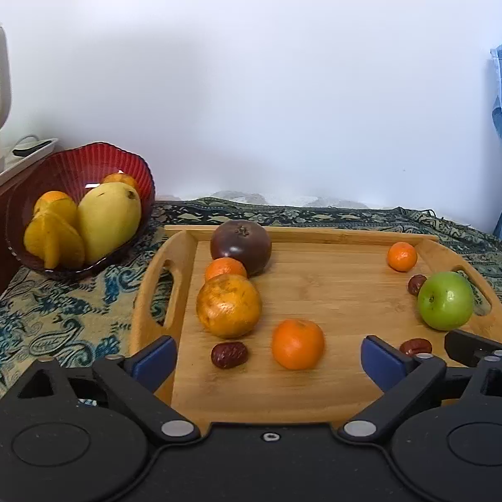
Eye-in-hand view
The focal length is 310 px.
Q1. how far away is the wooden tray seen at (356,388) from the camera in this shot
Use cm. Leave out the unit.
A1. 22.7

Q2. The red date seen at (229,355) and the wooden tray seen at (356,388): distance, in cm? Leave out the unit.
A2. 10.3

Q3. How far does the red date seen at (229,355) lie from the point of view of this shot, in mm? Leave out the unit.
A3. 229

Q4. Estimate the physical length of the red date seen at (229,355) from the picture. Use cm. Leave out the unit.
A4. 3.0

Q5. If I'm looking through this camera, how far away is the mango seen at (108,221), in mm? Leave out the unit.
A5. 308

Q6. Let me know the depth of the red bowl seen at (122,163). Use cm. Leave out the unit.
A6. 39.9

